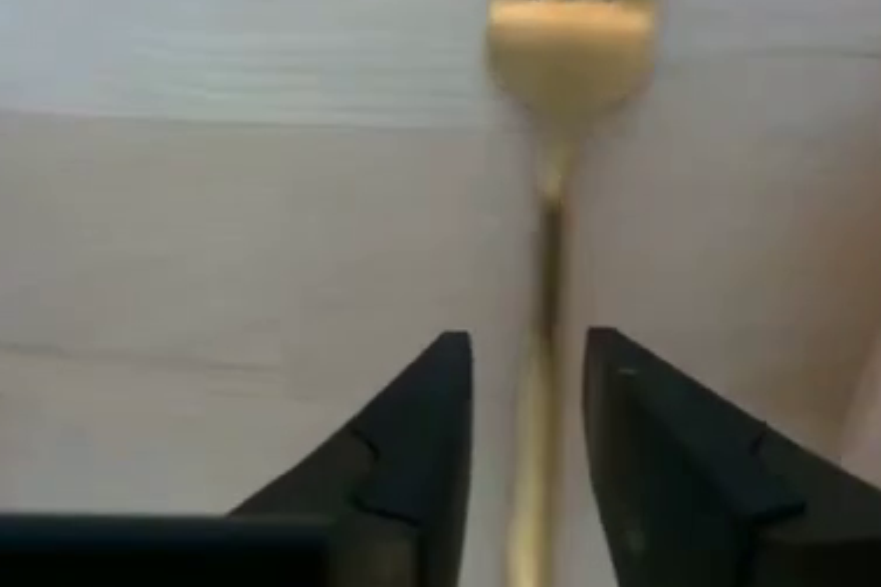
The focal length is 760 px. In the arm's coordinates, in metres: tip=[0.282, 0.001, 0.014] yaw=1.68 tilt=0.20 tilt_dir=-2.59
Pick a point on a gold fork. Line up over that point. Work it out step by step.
Gold fork: at (573, 1)
Going straight down, the gripper lands at: (507, 323)
Gap right in the picture ≈ 0.010 m
Gap up in the picture ≈ 0.052 m
Picture right, in the arm's axes = (cos(yaw), sin(yaw)) = (cos(1.68), sin(1.68)) = (-0.109, 0.994)
Picture up, in the arm's axes = (-sin(yaw), cos(yaw)) = (-0.994, -0.109)
Move = gap right × picture right + gap up × picture up = 0.010 × (-0.109, 0.994) + 0.052 × (-0.994, -0.109) = (-0.053, 0.004) m
New position = tip + move = (0.282, 0.001) + (-0.053, 0.004) = (0.229, 0.005) m
Distance to move = √((-0.053)² + 0.004²) = 0.053 m
Lined up before moving (within 0.02 m)? 0.053 ≥ 0.02, so no
